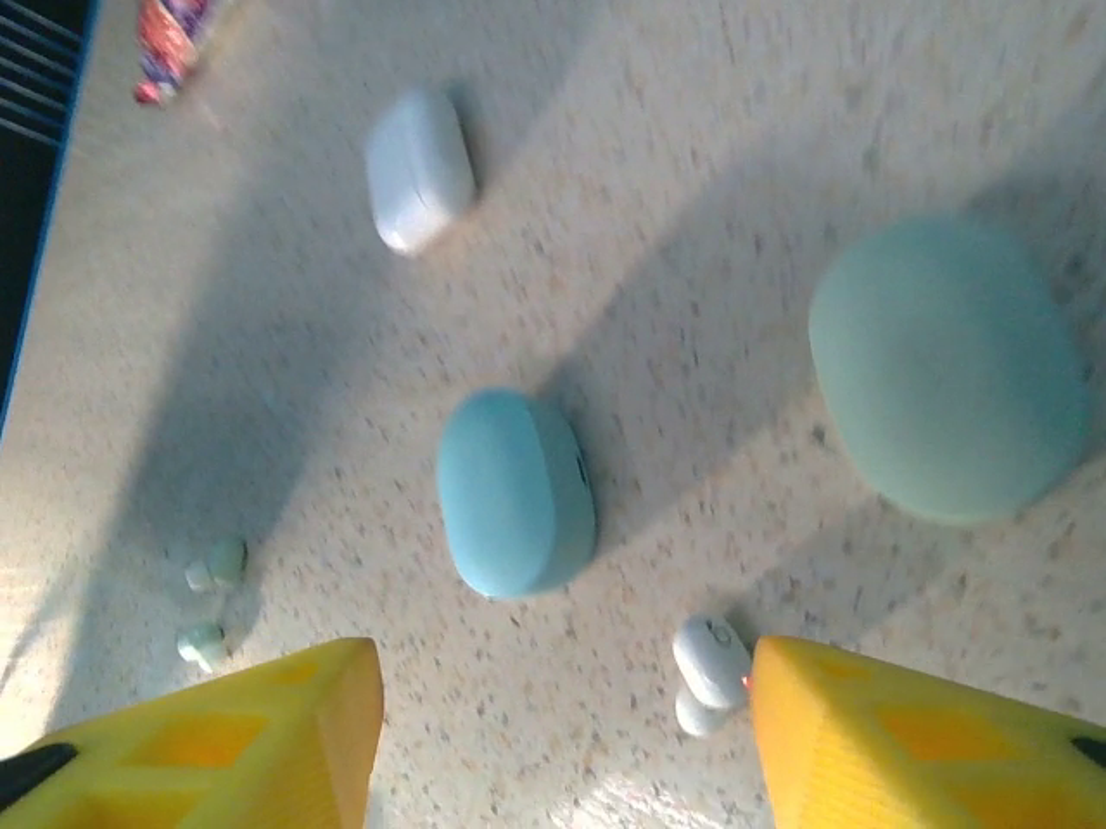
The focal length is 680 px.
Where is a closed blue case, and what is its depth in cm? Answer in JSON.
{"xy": [515, 493], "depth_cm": 17.8}
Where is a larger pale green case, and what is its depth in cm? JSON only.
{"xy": [942, 372], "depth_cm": 12.0}
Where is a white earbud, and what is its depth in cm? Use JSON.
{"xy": [711, 665], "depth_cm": 15.1}
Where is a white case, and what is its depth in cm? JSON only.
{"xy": [419, 170], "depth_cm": 23.6}
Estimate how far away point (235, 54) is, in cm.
41.0
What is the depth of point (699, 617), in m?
0.161
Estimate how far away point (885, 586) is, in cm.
14.4
